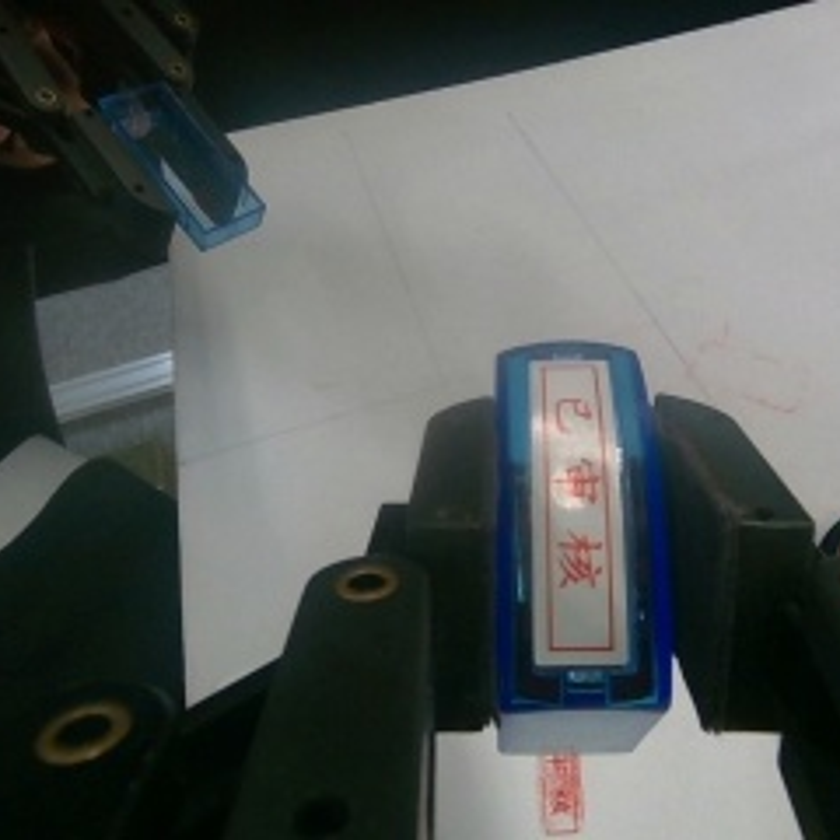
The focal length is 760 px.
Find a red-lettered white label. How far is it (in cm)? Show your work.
Pixel: (575, 446)
Edge pixels: (577, 361), (581, 666)
Apparent span = √((581 - 577)² + (666 - 361)²) = 305 px
True span ≈ 3.7 cm
Depth = focal length · true span / apparent span = 760 · 3.7 / 305 = 9.2 cm
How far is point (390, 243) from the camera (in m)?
0.37
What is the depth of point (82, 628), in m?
0.28
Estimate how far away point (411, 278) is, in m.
0.35
